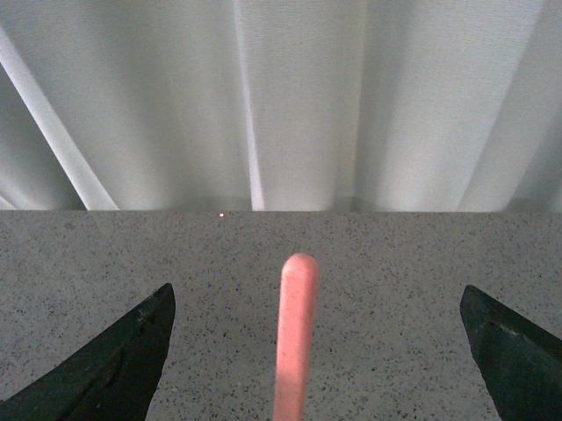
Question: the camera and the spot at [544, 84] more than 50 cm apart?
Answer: No.

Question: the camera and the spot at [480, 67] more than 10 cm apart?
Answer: Yes.

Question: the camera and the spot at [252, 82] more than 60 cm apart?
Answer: No.

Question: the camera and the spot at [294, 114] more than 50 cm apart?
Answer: No.

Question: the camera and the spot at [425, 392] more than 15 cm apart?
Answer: Yes.

